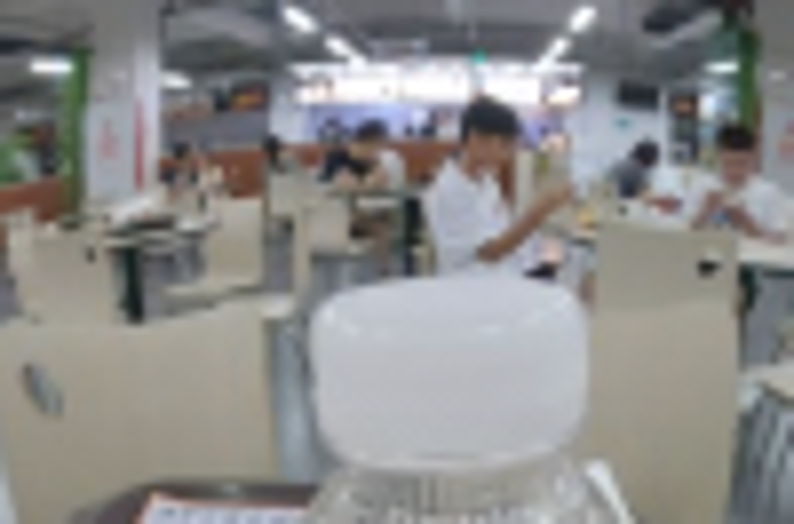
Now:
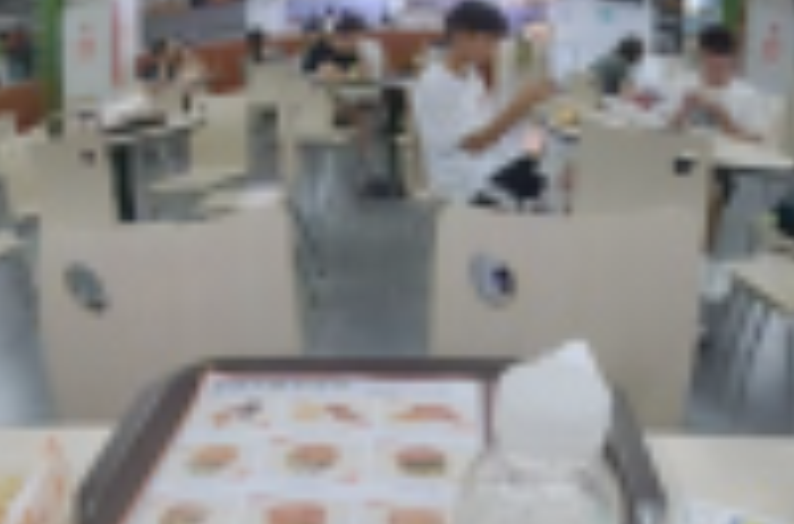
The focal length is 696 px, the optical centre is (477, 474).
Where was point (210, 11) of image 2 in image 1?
[234, 119]
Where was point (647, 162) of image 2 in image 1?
[670, 261]
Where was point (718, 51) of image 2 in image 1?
[736, 147]
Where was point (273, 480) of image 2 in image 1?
out of view
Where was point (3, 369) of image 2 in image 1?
out of view
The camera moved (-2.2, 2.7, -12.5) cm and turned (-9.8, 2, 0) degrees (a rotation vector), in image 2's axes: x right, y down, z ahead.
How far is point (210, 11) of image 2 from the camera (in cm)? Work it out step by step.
Same point in image 1: (234, 119)
Lens distortion: too large to triangulate
Depth by eye ≈ 579.2 cm
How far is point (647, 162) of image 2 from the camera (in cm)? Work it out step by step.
Same point in image 1: (670, 261)
Lens distortion: too large to triangulate
Depth by eye ≈ 161.7 cm
